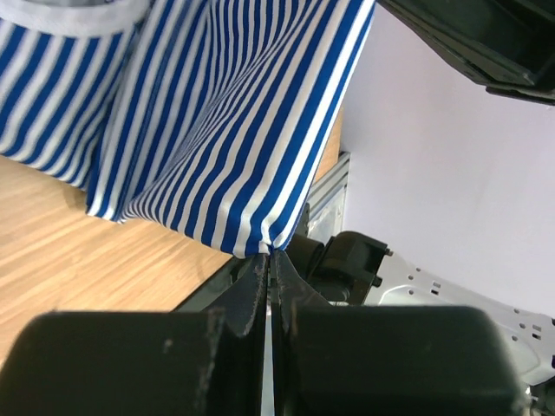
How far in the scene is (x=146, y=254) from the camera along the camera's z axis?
27.9 cm

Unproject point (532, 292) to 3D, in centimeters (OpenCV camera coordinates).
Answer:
(49.1, 15.9, 64.9)

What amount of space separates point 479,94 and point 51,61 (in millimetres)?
585

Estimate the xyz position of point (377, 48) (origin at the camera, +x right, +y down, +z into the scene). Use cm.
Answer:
(17.0, -27.6, 57.9)

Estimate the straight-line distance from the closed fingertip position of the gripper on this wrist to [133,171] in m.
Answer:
0.11

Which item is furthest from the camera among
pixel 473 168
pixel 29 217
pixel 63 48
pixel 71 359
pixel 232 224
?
pixel 473 168

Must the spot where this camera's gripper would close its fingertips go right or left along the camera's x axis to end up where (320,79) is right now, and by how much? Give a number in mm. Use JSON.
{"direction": "right", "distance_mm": 21}

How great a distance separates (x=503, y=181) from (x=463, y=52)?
52.6 cm

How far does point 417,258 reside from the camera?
0.73 meters

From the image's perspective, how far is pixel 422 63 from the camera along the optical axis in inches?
21.97

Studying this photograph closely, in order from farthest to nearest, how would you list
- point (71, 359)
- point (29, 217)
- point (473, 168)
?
point (473, 168) → point (29, 217) → point (71, 359)

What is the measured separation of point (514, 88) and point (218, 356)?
19.0 cm

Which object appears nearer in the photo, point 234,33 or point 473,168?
point 234,33

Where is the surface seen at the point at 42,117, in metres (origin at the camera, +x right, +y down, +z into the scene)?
(-0.120, -0.047, 0.172)

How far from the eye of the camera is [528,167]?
0.55 m

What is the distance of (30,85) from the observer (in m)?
0.16

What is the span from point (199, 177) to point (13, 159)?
0.318 ft

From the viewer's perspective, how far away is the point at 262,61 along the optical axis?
16.4cm

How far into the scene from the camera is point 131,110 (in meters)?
0.20

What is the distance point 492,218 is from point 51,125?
681 mm

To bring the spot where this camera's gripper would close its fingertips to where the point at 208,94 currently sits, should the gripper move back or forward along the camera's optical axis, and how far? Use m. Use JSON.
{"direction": "forward", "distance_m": 0.052}

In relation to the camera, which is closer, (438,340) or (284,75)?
(438,340)

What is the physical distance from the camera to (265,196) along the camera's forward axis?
0.14 metres

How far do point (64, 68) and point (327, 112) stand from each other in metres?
0.14

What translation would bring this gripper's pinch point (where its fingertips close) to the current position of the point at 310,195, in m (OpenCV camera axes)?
(0.058, -0.043, 0.424)

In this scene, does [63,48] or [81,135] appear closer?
[63,48]

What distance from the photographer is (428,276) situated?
1.294ft
